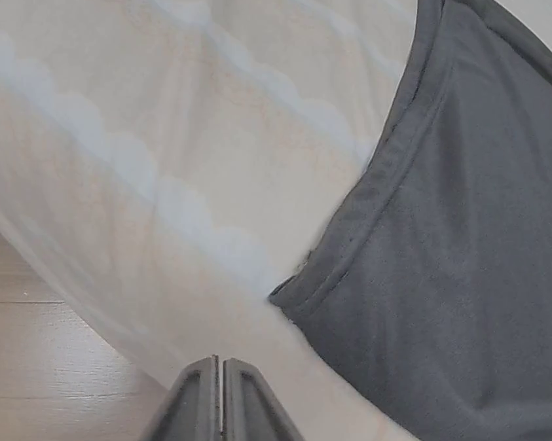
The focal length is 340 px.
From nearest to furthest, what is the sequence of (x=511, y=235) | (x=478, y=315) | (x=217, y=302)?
(x=217, y=302), (x=478, y=315), (x=511, y=235)

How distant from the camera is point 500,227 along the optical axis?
0.575 feet

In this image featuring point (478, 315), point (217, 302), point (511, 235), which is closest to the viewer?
point (217, 302)

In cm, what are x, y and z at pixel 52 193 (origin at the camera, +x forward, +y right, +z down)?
(12.1, -9.1, -1.0)

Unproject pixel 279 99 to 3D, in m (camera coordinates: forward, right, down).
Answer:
(0.150, 0.002, -0.055)

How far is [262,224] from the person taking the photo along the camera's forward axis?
0.424ft

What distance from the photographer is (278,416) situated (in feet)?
0.235

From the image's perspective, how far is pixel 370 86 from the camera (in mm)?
177

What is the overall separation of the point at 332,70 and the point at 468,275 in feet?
0.399

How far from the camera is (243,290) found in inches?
4.88

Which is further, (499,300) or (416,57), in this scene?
(416,57)

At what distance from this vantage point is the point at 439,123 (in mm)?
183

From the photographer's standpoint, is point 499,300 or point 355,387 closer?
point 355,387

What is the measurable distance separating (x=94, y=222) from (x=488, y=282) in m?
0.182

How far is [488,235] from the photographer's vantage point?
168 millimetres

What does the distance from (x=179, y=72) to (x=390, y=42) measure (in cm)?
14.6

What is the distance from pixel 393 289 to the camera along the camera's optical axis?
0.137 metres

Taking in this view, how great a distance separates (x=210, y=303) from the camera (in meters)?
0.124

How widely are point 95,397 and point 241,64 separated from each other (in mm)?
493

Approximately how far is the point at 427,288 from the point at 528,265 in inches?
3.46

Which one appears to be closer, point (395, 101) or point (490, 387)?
point (490, 387)

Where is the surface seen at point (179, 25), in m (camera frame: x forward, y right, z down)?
(0.139, -0.043, -0.092)

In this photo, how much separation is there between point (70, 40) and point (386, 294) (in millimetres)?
172
